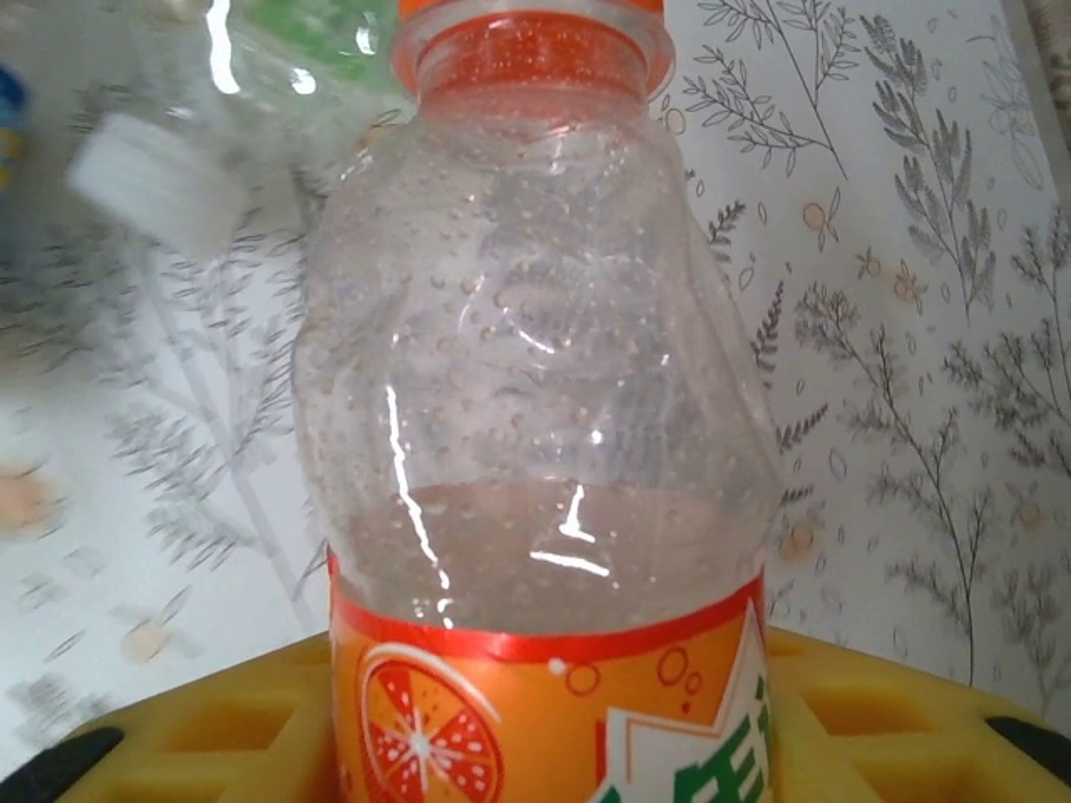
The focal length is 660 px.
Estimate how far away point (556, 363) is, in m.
0.069
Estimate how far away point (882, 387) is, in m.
0.222
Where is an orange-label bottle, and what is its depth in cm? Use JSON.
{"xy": [648, 715], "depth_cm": 5.3}
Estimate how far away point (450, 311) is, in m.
0.072
